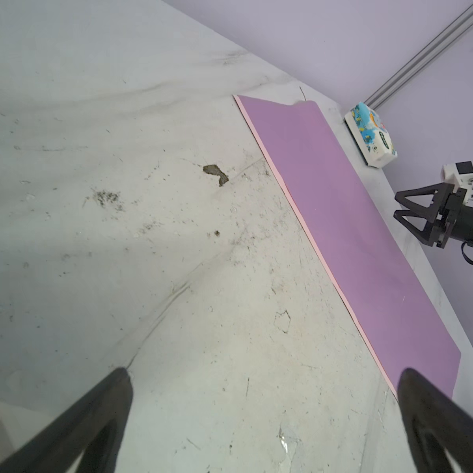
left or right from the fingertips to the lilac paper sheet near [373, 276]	Right
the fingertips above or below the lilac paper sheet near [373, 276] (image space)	Below
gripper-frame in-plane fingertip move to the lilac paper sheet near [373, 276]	Right 18 centimeters, down 17 centimeters
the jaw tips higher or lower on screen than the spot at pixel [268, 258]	Lower
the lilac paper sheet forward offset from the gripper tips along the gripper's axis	30 centimeters
